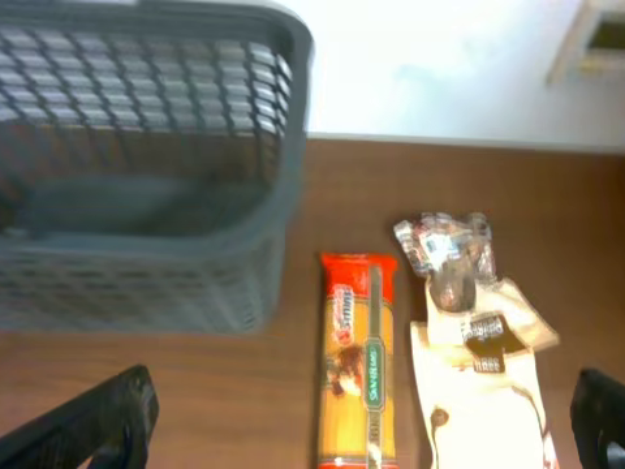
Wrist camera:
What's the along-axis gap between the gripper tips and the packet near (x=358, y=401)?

272 mm

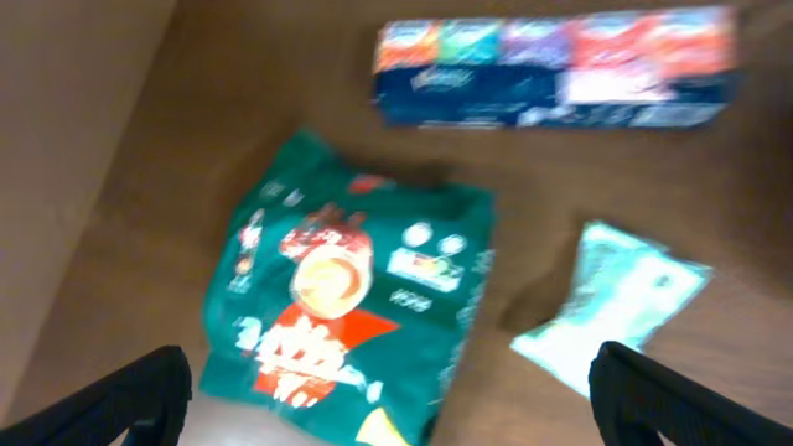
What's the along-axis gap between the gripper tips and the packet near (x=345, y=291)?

171 mm

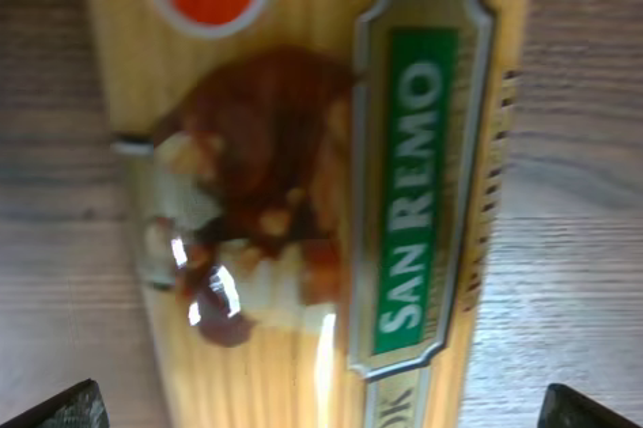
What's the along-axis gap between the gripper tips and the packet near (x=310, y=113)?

6 mm

